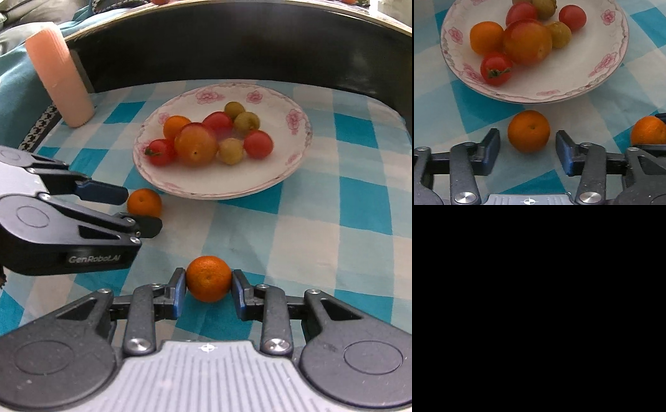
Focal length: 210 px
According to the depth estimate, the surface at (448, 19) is 19.0 cm from the camera.
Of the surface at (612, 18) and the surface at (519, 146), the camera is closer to the surface at (519, 146).
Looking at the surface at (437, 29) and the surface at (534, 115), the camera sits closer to the surface at (534, 115).
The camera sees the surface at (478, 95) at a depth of 19.2 cm.
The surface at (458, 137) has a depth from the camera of 17.4 cm.
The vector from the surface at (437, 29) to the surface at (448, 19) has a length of 4.7 cm.
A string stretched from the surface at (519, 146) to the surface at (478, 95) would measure 6.9 cm.
